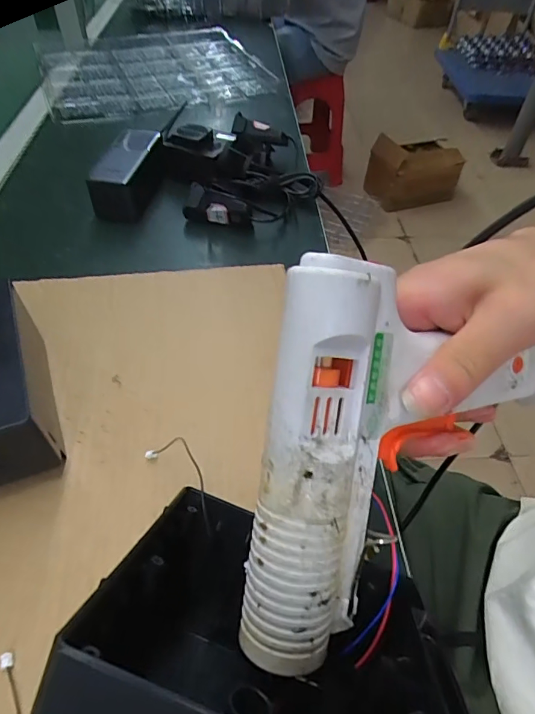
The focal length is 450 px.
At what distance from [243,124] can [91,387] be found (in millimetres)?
436

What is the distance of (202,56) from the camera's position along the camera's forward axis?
2.977 ft

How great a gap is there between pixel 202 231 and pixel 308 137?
6.919 feet

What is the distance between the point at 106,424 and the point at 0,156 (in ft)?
1.585

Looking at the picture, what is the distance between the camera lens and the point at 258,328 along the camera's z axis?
16.81 inches

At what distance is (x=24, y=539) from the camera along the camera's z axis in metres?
0.282

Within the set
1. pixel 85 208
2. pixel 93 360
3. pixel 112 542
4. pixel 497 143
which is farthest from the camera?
pixel 497 143

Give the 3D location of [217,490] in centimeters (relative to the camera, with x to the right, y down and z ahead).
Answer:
(-3.4, 9.2, 30.7)

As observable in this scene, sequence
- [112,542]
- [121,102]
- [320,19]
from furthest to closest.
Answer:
1. [320,19]
2. [121,102]
3. [112,542]

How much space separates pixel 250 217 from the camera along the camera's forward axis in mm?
518

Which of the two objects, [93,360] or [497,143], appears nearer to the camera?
[93,360]

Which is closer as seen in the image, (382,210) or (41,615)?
(41,615)

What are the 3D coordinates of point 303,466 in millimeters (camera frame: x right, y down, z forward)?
(14, 42, 173)

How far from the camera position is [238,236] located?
0.530m

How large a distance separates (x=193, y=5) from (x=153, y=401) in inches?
48.87

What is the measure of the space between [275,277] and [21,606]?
34.1 centimetres

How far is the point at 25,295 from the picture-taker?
427mm

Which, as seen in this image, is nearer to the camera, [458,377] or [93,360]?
[458,377]

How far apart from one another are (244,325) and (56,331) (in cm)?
16.9

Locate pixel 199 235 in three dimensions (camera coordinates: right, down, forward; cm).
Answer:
(-7.9, -14.2, 52.3)

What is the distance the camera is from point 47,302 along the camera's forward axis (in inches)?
16.63

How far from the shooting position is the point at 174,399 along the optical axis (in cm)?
36.5

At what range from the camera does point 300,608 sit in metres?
0.178
